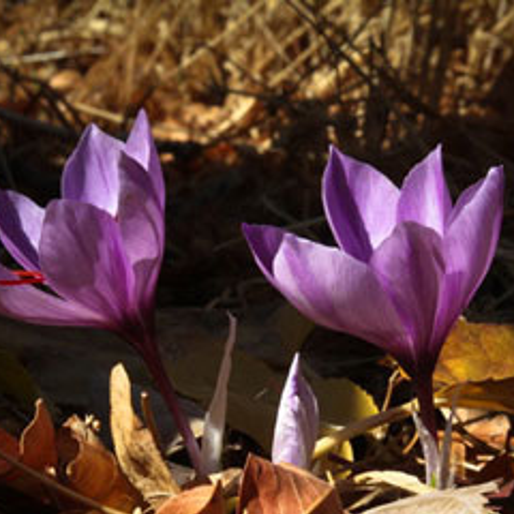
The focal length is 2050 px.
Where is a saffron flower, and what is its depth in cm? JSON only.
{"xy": [84, 249], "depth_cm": 43.3}
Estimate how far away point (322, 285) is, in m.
0.426
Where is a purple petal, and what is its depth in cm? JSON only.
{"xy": [11, 296], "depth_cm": 44.3}
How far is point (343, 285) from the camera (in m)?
0.424
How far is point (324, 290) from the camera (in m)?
0.428
